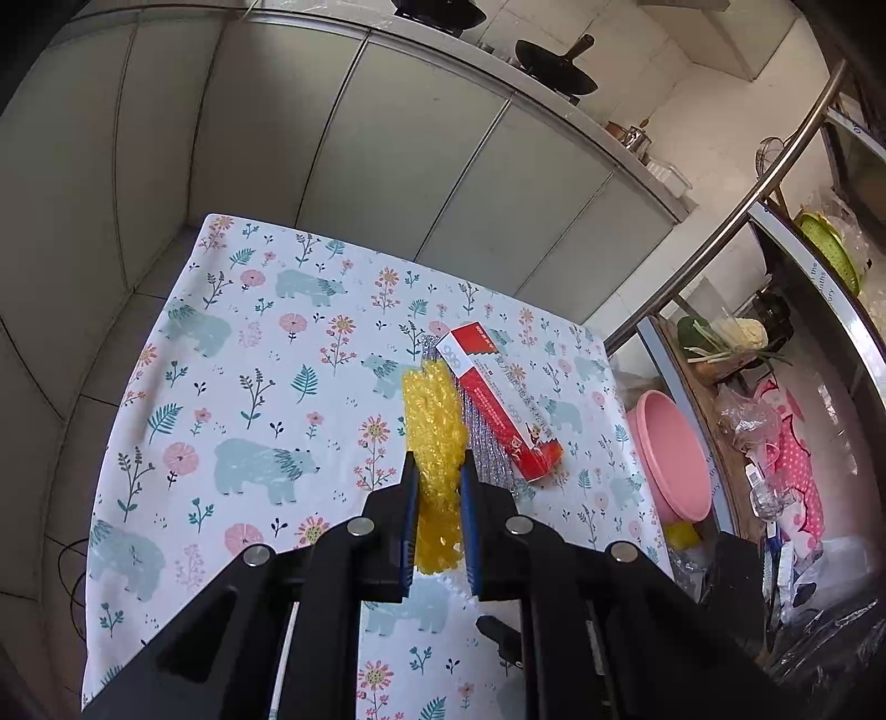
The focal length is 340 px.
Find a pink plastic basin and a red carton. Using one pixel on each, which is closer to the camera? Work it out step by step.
Pink plastic basin: at (671, 458), depth ≈ 51.2 cm
Red carton: at (472, 356), depth ≈ 26.8 cm
Compare the depths: 26.8 < 51.2
Answer: red carton
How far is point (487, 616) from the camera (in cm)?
16.9
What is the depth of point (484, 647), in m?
0.17
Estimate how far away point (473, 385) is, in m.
0.27
